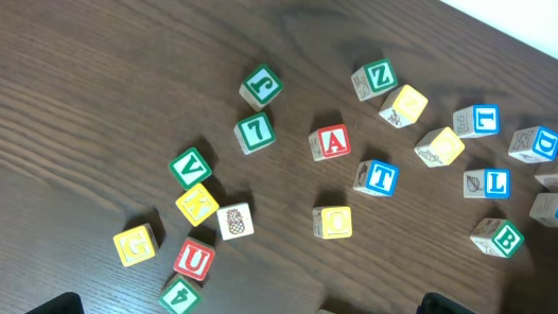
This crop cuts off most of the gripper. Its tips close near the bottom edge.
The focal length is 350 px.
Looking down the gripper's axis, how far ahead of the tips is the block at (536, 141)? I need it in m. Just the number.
0.28

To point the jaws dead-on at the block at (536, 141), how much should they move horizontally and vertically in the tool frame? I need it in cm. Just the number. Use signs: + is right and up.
31, -4

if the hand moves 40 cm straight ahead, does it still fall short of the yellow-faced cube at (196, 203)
No

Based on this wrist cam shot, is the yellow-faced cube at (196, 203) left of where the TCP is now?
Yes

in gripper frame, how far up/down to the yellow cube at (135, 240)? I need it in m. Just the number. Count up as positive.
-0.11

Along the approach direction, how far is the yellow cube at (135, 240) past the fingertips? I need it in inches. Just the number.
7

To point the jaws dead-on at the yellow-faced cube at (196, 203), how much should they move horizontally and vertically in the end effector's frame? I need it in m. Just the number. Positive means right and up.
-0.05, -0.08

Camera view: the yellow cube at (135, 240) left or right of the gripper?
left

